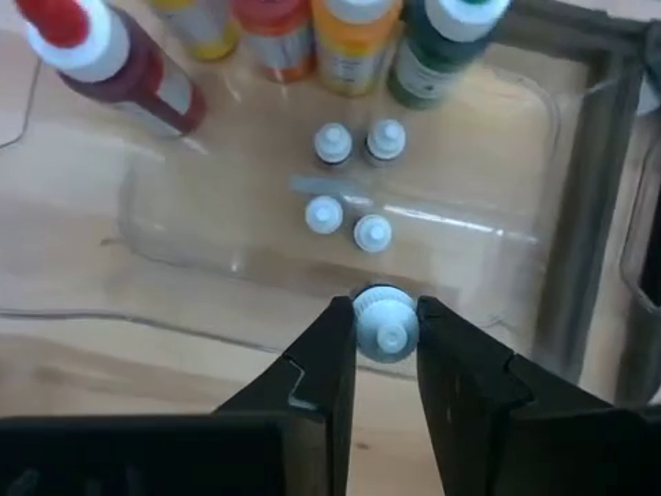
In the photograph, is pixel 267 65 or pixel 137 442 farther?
pixel 267 65

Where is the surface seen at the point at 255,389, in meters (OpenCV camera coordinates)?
(-0.011, 0.020, 0.065)

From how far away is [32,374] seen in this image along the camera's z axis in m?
0.251

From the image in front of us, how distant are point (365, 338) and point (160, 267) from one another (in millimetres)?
181

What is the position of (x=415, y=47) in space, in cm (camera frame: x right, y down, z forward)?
(3.4, -8.1, 17.9)

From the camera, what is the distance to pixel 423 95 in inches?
8.57

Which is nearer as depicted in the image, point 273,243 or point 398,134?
point 398,134

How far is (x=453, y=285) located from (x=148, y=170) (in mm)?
181

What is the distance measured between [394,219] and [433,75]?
0.083m

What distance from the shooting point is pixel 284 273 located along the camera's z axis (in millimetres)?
250

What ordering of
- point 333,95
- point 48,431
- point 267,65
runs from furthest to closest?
point 333,95
point 267,65
point 48,431

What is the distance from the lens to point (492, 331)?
251 millimetres

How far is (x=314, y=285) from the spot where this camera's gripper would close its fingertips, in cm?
14.3

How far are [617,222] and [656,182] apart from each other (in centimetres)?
3.2

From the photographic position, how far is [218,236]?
24.9cm

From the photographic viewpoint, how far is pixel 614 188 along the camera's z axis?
0.742 feet

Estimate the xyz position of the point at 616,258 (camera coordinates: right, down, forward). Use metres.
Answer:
(0.164, 0.006, 0.248)

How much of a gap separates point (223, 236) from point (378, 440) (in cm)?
14.4

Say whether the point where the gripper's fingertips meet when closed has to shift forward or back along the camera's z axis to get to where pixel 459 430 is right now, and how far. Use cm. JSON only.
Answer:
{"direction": "back", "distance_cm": 3.1}

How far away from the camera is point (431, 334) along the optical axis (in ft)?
0.295

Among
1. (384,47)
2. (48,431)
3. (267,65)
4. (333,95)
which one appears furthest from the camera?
(333,95)

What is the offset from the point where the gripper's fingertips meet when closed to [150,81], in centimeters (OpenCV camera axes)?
(-8.6, -8.3, 6.9)

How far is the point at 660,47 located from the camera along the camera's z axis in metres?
0.221

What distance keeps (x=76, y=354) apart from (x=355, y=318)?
8.49 inches

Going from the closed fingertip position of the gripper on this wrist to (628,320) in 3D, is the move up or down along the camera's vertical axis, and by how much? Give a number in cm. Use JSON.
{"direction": "down", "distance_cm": 2.4}

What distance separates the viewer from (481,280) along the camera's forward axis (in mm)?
250
